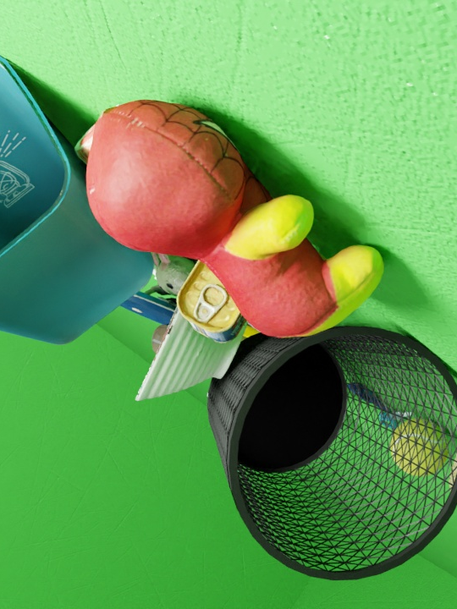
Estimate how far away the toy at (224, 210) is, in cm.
54.1
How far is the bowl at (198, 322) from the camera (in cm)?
77.3
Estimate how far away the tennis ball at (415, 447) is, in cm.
88.6
